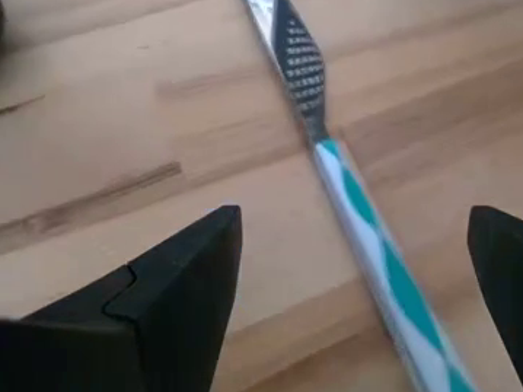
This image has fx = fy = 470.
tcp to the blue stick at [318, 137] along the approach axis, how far 4.4 centimeters
